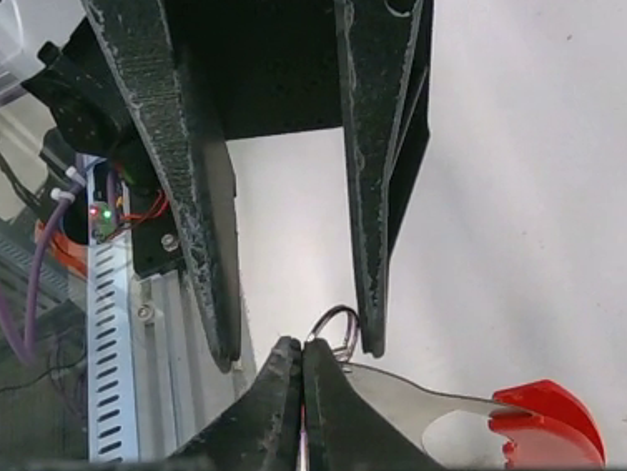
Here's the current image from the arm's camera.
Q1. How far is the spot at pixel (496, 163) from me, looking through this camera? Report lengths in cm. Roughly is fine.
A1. ~43 centimetres

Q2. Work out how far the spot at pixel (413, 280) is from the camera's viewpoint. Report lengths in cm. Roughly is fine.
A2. ~40 centimetres

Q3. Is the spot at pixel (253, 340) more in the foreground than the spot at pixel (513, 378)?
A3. Nope

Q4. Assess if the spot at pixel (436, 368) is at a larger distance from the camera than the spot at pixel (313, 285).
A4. Nope

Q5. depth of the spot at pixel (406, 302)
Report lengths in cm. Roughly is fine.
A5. ~39 centimetres

